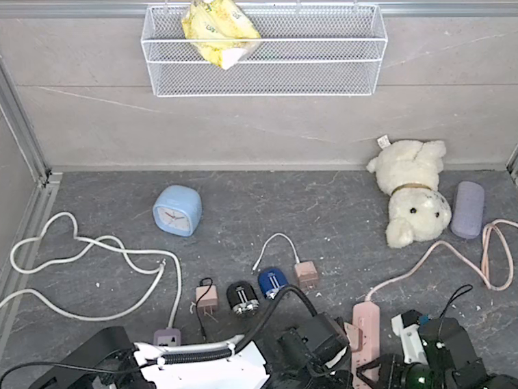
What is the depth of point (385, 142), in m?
1.16
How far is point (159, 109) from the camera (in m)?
1.14
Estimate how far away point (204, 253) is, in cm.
107.9
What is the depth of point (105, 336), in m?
0.49
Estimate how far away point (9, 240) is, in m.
1.05
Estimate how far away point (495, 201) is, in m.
1.17
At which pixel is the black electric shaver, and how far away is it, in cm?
(243, 299), 96.5 cm
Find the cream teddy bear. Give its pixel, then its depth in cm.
(418, 208), 105.1 cm
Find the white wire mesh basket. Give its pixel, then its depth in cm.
(332, 47), 91.9 cm
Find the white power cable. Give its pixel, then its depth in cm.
(128, 253), 106.4 cm
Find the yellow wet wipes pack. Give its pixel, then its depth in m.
(214, 20), 0.882 m
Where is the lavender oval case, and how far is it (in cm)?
(468, 220), 109.6 cm
